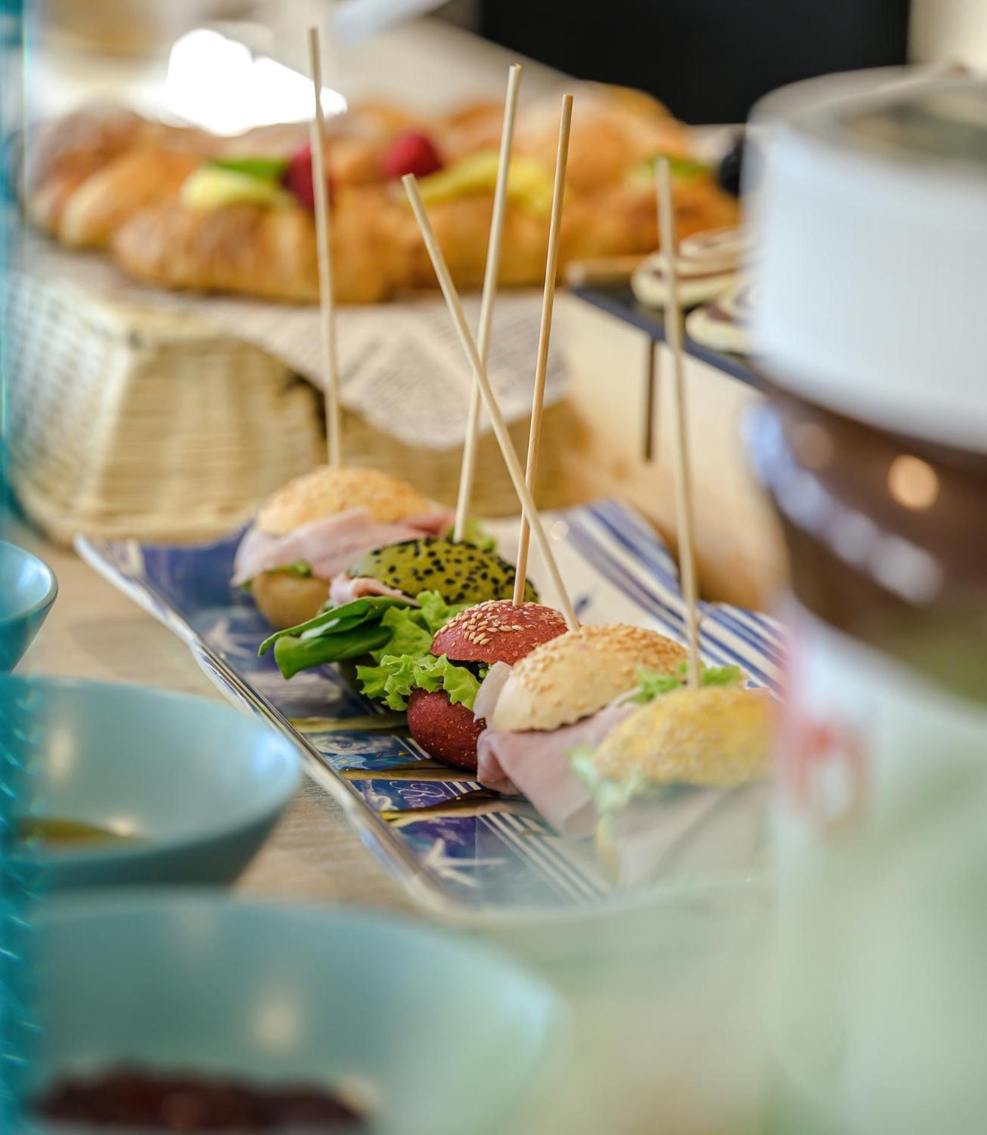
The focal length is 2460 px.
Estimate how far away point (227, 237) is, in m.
1.305
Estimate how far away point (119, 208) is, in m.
1.414
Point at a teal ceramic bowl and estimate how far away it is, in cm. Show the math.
Location: (150, 782)
Edges: (34, 755), (279, 811)
Apparent size = √((279 − 34)² + (811 − 755)²) = 251 px
True size ≈ 7.1 cm
Distance = focal length × true size ÷ apparent size = 2460 × 7.1 ÷ 251 = 69.6 cm
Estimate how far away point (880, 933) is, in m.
0.558
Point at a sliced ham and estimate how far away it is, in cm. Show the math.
Location: (330, 541)
Edges: (235, 562), (451, 519)
Apparent size = √((451 − 235)² + (562 − 519)²) = 220 px
True size ≈ 8.5 cm
Distance = focal length × true size ÷ apparent size = 2460 × 8.5 ÷ 220 = 95.0 cm
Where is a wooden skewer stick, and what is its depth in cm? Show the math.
Location: (678, 421)
Edges: (665, 158), (692, 689)
Apparent size = √((692 − 665)² + (689 − 158)²) = 532 px
True size ≈ 15.2 cm
Distance = focal length × true size ÷ apparent size = 2460 × 15.2 ÷ 532 = 70.3 cm
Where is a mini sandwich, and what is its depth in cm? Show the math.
Location: (394, 605)
Edges: (262, 652), (505, 560)
Apparent size = √((505 − 262)² + (652 − 560)²) = 260 px
True size ≈ 9.5 cm
Distance = focal length × true size ÷ apparent size = 2460 × 9.5 ÷ 260 = 89.9 cm
